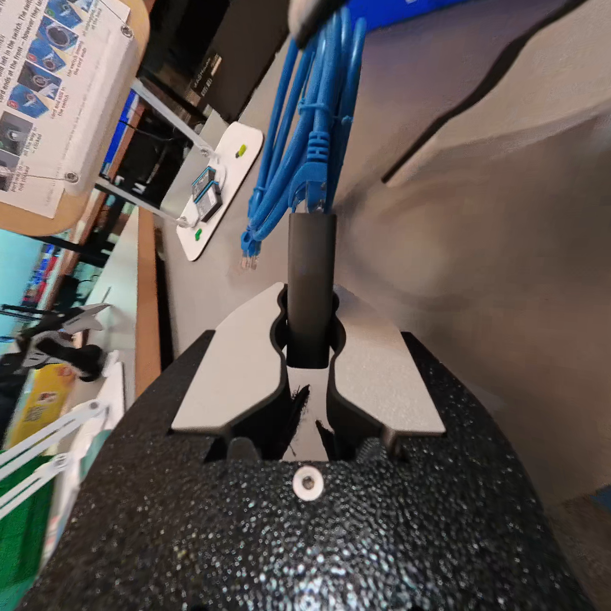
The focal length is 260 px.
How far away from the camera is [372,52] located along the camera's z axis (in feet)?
0.845

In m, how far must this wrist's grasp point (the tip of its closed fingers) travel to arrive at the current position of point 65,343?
0.547

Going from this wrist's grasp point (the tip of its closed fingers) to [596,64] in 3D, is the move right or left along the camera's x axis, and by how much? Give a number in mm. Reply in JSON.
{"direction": "right", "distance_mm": 63}

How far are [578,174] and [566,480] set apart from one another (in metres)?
0.143

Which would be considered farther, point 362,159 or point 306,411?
point 362,159

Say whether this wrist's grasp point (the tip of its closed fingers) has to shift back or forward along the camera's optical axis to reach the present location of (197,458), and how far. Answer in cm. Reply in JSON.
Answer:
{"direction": "back", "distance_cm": 8.7}

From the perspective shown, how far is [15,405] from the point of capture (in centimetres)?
124.9

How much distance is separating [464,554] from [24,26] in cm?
53.0

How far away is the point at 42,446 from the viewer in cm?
27.4

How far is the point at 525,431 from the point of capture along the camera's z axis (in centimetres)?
11.9

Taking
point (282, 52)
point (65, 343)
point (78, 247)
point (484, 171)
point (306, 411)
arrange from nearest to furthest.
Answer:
point (484, 171) < point (306, 411) < point (282, 52) < point (65, 343) < point (78, 247)

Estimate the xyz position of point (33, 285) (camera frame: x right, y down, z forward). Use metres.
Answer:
(-3.863, -0.283, 3.642)

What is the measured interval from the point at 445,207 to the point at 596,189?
0.067 metres

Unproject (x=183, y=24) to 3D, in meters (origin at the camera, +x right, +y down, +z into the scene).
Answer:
(-0.605, -1.388, 1.268)

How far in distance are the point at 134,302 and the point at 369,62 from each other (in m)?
0.445

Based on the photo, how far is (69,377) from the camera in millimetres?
594

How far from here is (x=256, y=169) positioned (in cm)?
35.8

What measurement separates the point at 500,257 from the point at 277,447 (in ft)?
0.670

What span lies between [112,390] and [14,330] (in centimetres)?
460.1

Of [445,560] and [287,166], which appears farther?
[287,166]

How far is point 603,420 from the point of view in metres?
0.105

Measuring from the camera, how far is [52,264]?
11.864 feet

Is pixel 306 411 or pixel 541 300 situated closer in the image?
pixel 541 300

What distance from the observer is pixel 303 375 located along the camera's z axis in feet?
0.695

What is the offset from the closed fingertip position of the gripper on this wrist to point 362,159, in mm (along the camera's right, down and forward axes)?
(51, -122, 86)

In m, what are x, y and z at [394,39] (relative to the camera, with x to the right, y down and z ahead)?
(0.084, -0.250, 0.241)

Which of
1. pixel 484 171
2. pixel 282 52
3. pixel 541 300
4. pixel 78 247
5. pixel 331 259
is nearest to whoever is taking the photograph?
pixel 331 259
